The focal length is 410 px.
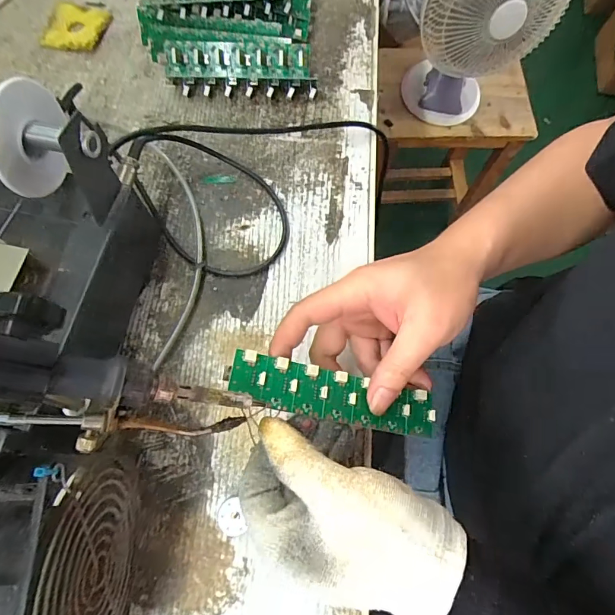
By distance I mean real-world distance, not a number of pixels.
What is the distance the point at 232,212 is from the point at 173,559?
10.48 inches

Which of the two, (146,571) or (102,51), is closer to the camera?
(146,571)

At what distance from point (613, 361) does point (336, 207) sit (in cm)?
23.3

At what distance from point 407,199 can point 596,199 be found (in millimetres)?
773

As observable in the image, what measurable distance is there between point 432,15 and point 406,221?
1.773 feet

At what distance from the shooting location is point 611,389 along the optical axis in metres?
0.248

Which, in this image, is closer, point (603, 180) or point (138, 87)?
point (603, 180)

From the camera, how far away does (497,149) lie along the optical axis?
2.748 feet

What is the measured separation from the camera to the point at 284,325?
25.4 cm

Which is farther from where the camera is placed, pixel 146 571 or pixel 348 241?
pixel 348 241

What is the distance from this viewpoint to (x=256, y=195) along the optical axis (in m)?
0.367

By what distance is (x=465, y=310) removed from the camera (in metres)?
0.255

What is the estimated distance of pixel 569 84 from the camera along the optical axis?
49.09 inches

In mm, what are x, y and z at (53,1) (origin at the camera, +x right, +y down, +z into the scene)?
(-261, -315, 435)

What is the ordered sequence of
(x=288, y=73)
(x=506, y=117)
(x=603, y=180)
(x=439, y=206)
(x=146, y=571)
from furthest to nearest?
(x=439, y=206), (x=506, y=117), (x=288, y=73), (x=603, y=180), (x=146, y=571)

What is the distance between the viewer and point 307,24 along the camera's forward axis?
414mm

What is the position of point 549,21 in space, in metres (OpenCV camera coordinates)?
(0.350, -0.414, 0.594)

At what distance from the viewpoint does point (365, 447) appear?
303 mm

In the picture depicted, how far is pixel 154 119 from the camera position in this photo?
392 millimetres

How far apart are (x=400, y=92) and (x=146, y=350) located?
721 millimetres

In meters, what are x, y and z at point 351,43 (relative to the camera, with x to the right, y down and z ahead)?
(0.045, -0.267, 0.420)

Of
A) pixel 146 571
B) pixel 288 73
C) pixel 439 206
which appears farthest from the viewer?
pixel 439 206

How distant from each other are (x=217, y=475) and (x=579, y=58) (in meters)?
1.552
